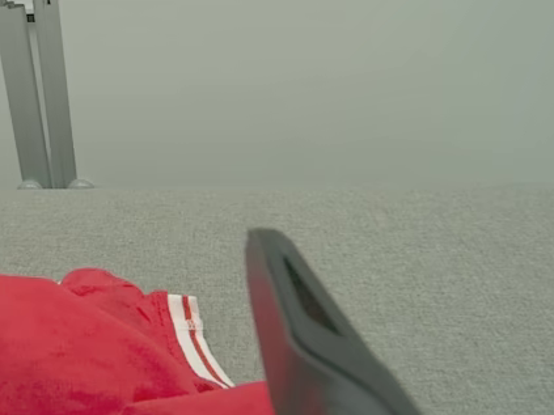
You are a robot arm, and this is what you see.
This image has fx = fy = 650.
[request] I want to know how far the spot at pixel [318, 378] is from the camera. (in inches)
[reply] 3.3 inches
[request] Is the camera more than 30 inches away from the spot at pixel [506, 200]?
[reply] No
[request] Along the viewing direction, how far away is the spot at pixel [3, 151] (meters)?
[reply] 0.781 meters
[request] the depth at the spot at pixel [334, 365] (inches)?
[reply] 3.4 inches
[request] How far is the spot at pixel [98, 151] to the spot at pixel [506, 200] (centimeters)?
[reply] 47.0 centimeters
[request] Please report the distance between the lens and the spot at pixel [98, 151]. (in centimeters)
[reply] 79.6 centimeters
